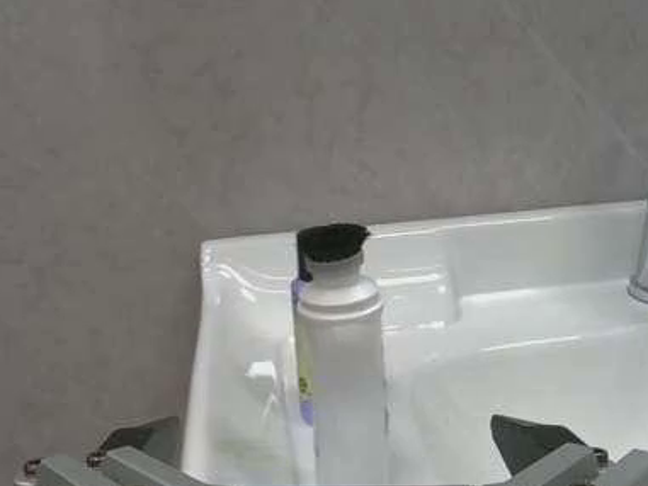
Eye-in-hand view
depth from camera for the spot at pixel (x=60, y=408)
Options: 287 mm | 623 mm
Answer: 623 mm
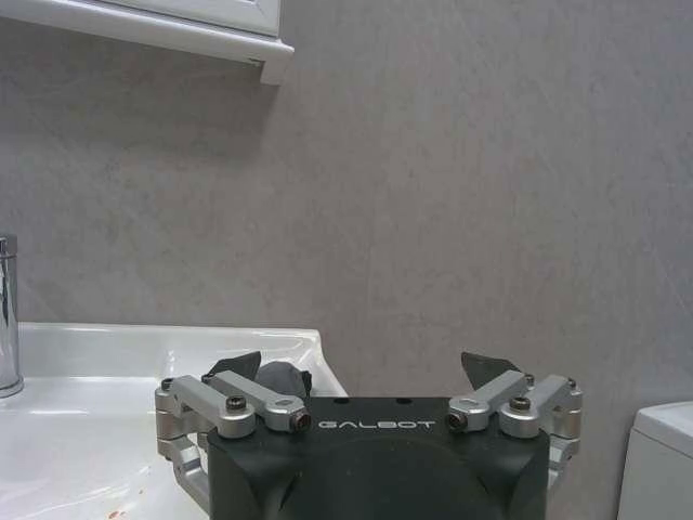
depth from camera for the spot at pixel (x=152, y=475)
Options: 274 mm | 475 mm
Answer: 475 mm
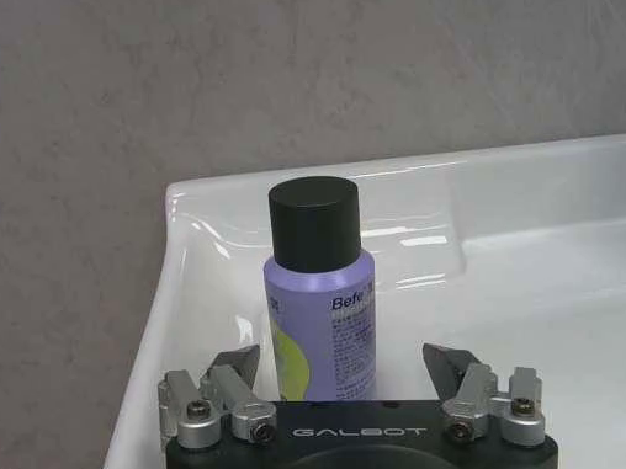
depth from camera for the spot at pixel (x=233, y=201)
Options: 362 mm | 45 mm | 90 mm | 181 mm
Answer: 362 mm
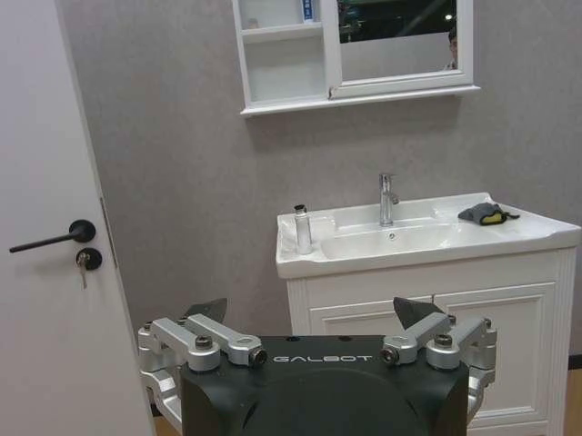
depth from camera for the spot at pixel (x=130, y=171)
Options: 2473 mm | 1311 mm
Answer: 1311 mm
